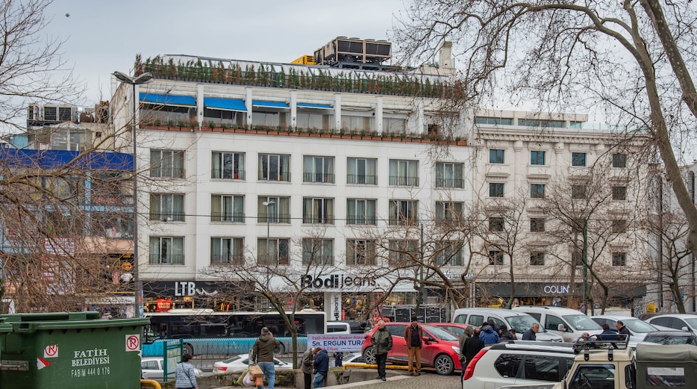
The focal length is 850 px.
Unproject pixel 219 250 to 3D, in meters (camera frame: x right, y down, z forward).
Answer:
(-8.52, 3.71, 56.12)

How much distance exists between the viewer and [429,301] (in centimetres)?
6048

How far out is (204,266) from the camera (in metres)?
55.3

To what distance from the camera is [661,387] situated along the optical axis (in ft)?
39.0

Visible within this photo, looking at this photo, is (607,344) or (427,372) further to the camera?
(427,372)

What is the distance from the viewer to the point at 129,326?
37.7ft

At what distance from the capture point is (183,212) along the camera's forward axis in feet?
183

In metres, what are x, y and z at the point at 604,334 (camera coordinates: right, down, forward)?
(6.67, 3.63, 22.01)

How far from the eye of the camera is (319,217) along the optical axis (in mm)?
58056

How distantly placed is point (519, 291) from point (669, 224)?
19.6 meters

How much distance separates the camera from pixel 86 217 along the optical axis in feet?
58.2

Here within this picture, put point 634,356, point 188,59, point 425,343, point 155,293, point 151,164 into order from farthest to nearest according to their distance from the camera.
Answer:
1. point 188,59
2. point 155,293
3. point 425,343
4. point 151,164
5. point 634,356

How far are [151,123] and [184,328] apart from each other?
26.3 meters

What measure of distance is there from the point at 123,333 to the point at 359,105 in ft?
169

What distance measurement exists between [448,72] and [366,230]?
16.9 meters

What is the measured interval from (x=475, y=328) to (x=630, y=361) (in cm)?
1208

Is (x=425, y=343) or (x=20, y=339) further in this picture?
(x=425, y=343)

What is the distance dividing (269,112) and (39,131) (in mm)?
43226

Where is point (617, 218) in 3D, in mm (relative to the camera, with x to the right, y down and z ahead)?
(15782, 1401, 49666)

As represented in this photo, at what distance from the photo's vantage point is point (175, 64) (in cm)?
5884

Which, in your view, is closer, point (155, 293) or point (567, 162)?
point (155, 293)

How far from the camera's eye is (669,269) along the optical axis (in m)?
43.3

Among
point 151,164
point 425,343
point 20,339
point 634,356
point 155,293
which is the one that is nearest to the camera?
point 20,339
